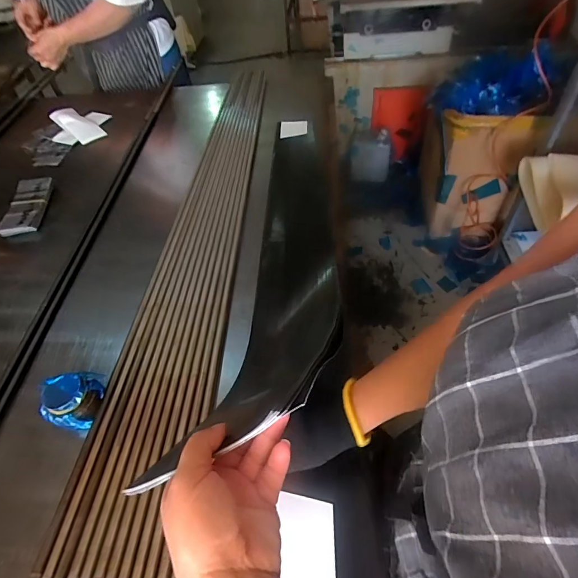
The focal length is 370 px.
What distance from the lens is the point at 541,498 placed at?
16.2cm

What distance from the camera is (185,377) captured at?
522 millimetres

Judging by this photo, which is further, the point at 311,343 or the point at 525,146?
the point at 525,146

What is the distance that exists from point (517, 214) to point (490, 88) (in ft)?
1.498

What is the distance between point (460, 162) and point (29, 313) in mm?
1396

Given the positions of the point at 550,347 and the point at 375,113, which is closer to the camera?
the point at 550,347

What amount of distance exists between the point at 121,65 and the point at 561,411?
134.1 centimetres

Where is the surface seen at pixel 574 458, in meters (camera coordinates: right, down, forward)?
(0.122, 0.072, 0.157)

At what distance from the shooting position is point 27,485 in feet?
1.533

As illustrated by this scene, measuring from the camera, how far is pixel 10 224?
755mm

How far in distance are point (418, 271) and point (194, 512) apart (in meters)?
1.528

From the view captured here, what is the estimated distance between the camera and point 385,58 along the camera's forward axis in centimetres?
148.2

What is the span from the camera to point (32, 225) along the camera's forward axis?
757 mm

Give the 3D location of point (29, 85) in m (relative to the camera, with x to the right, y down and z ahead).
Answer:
(-1.409, -1.108, 2.040)

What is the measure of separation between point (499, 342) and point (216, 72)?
9.043 ft

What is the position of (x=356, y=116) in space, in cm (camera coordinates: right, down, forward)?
(30.3, -77.8, 165.3)

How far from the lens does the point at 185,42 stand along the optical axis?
1.853 metres

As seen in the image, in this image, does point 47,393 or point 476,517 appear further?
point 47,393

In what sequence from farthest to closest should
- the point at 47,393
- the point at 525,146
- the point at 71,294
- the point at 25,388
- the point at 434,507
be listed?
1. the point at 525,146
2. the point at 71,294
3. the point at 25,388
4. the point at 47,393
5. the point at 434,507

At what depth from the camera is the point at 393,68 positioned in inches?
59.04

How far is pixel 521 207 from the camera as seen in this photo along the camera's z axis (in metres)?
1.306

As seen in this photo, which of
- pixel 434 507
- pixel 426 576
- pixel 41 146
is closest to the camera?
pixel 434 507

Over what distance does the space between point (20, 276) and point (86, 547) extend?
0.476m
